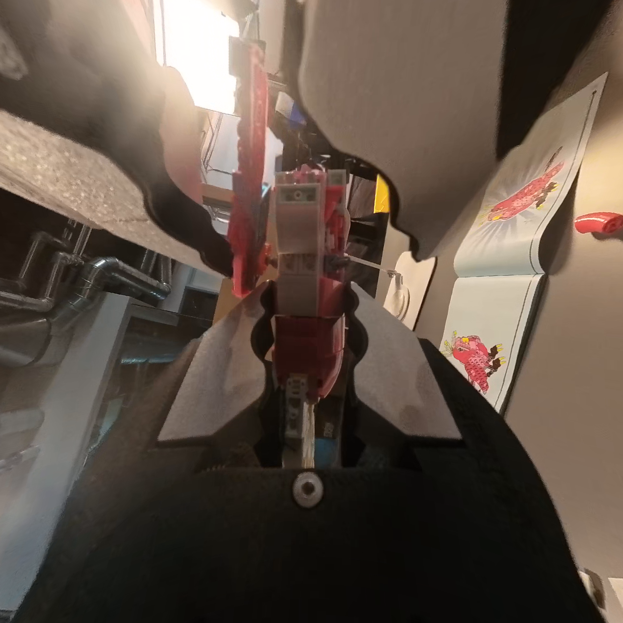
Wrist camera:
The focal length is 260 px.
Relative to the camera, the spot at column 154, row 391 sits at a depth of 7.3 cm.
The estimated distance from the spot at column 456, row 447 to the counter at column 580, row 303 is 25.0 cm.
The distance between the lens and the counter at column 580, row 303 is 21.9 cm.
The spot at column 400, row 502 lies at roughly 4.9 cm from the camera.
